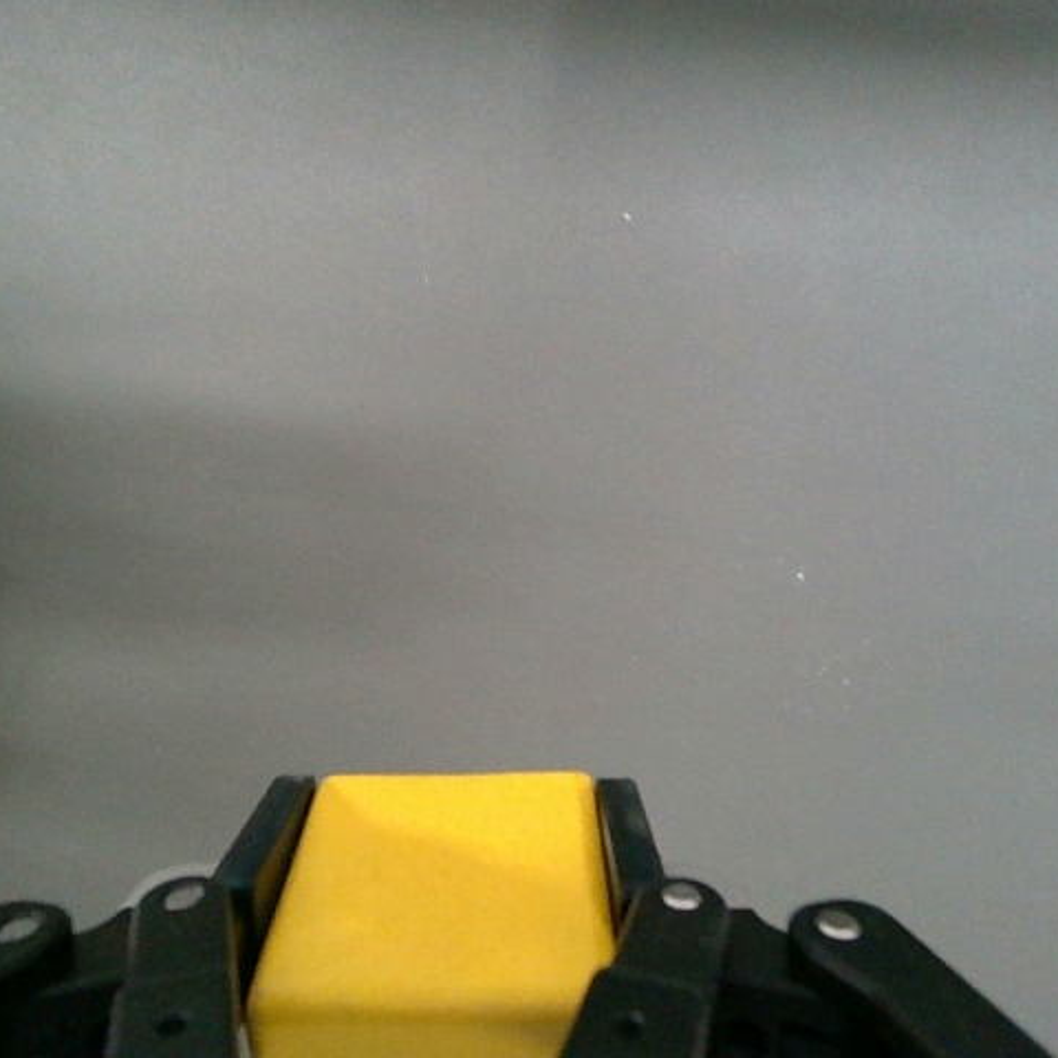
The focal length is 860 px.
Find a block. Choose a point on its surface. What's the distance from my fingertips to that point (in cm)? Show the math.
Where the fingertips would meet: pixel (436, 842), depth ≈ 16.4 cm
Block: pixel (439, 926), depth ≈ 11.9 cm
Ahead = object depth − fingertip depth = 11.9 − 16.4 = -4.5 cm
Right of the fingertips ≈ 0.3 cm
Down from the fingertips ≈ -0.4 cm
Total distance = √(ahead² + right² + down²) = √((-4.5)² + 0.3² + (-0.4)²) = 4.5 cm
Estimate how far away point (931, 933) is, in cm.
64.7
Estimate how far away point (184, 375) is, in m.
0.57
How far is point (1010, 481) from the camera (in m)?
0.53
